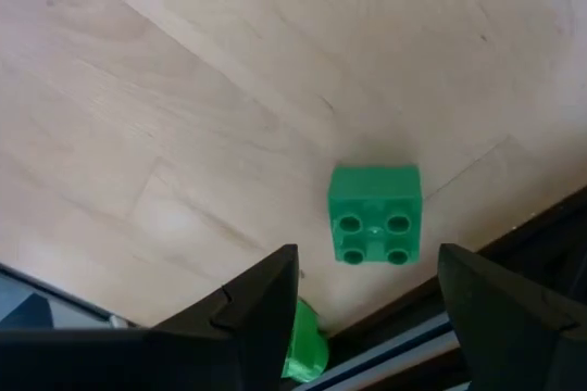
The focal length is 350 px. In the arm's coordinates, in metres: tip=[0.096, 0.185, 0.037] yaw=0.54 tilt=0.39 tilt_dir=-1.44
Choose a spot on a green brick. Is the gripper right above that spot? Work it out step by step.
Green brick: pixel (375, 214)
Spot straight below the gripper: (372, 224)
Gap right in the picture ≈ 0.001 m
Gap up in the picture ≈ 0.004 m
Picture right, in the arm's axes = (cos(yaw), sin(yaw)) = (cos(0.54), sin(0.54)) = (0.858, 0.514)
Picture up, in the arm's axes = (-sin(yaw), cos(yaw)) = (-0.514, 0.858)
Move = gap right × picture right + gap up × picture up = 0.001 × (0.858, 0.514) + 0.004 × (-0.514, 0.858) = (-0.001, 0.004) m
New position = tip + move = (0.096, 0.185) + (-0.001, 0.004) = (0.095, 0.189) m
Length of the move = √((-0.001)² + 0.004²) = 0.004 m
Lined up (within 0.02 m)? 0.004 < 0.02, so yes
